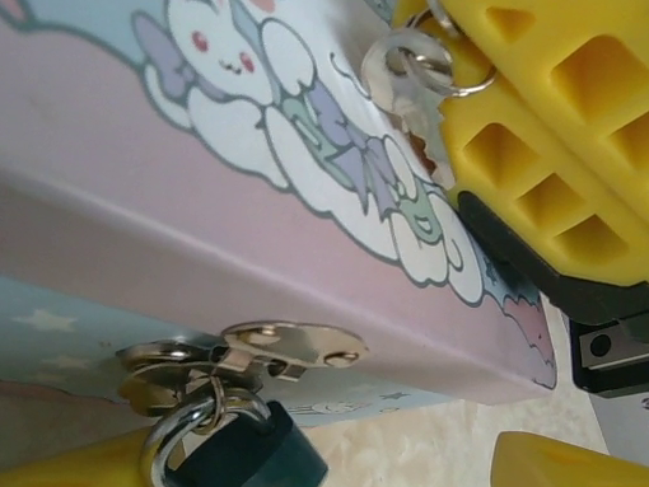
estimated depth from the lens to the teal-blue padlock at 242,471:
7.2 cm.
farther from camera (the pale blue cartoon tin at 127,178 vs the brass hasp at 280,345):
The brass hasp.
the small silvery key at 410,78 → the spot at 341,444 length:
12.4 cm.
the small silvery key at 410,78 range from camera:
7.9 cm.
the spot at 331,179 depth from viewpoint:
6.3 cm.
